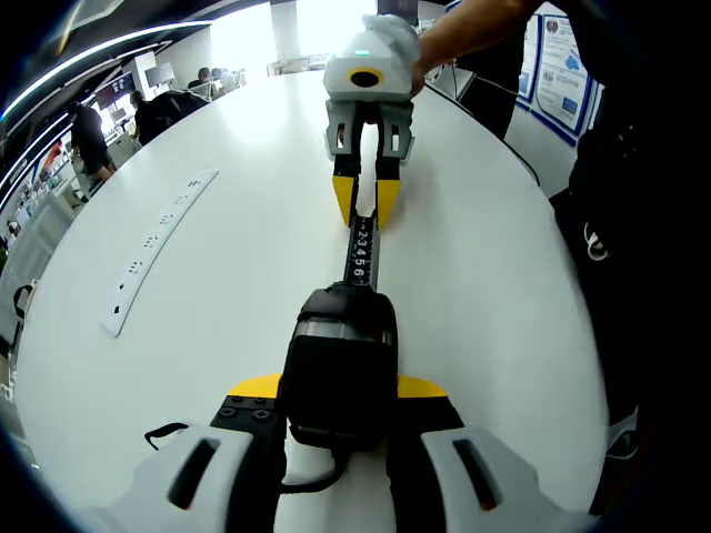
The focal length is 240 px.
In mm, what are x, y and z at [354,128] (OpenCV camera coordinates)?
(8, -138, 199)

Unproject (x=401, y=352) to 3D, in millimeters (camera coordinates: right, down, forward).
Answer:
(39, 60, 159)

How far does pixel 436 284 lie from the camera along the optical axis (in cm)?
19.2

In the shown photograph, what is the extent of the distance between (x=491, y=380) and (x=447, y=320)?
2.50 inches

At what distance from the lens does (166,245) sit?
224 mm

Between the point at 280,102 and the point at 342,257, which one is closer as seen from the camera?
the point at 342,257

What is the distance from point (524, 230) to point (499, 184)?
0.337 feet

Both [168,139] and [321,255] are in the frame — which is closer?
[321,255]

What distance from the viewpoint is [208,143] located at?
16.16 inches

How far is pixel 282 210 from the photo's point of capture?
0.250m

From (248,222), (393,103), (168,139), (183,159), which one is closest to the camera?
(393,103)

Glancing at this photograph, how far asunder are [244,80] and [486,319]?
5666mm

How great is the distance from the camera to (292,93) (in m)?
0.675

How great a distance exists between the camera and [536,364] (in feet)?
0.466

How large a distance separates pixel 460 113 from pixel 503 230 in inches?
22.15

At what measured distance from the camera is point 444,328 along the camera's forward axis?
16.9 cm

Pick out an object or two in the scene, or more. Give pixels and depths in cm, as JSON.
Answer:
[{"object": "black tape measure case", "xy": [339, 360], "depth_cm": 7.7}]

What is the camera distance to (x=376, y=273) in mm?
197
